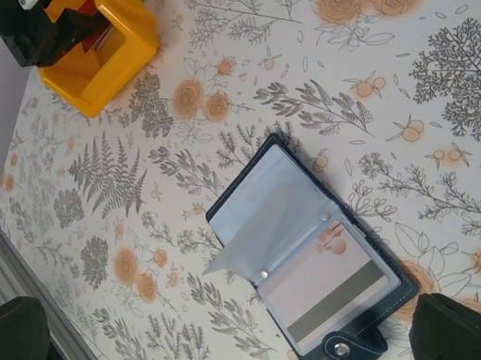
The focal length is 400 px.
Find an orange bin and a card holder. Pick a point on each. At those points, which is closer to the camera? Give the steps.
Orange bin: pixel (99, 78), depth ≈ 41.9 cm
Card holder: pixel (330, 283), depth ≈ 28.2 cm
Comparison: 28.2 < 41.9
Closer: card holder
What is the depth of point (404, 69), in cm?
27.1
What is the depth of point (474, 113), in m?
0.243
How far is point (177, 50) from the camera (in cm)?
41.1
